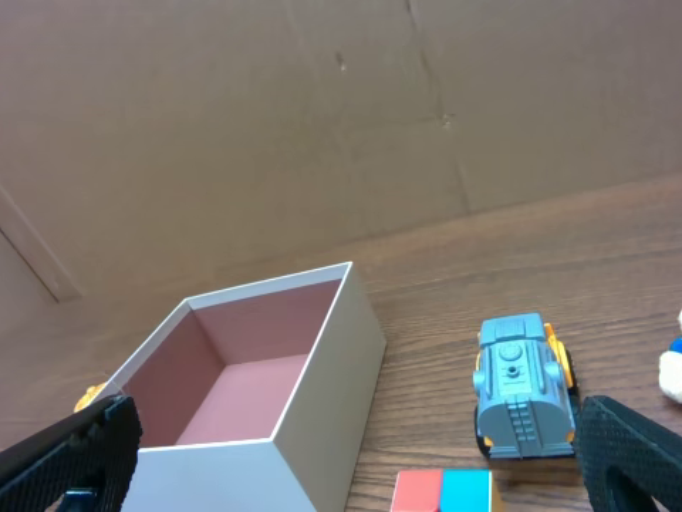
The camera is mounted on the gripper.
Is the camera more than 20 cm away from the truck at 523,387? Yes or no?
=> Yes
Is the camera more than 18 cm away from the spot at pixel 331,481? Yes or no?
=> Yes
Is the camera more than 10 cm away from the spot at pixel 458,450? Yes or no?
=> Yes
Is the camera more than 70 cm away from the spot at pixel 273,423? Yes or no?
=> No
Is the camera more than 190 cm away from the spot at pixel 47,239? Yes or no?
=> No
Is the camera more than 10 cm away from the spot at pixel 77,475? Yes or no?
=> No
